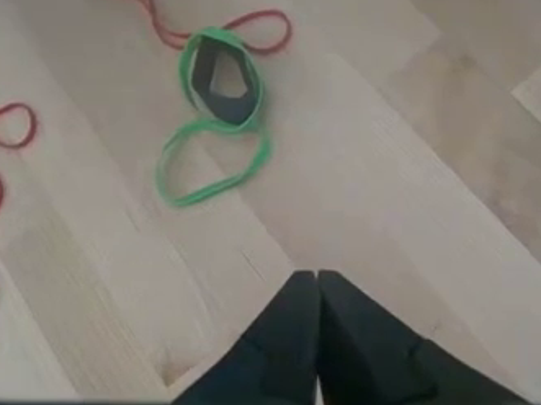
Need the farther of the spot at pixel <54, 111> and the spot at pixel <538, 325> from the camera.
the spot at pixel <54, 111>
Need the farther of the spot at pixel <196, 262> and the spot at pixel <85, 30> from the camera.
the spot at pixel <85, 30>
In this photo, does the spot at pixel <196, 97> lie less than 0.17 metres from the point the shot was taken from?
no
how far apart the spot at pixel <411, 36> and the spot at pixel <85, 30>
around 0.203 metres
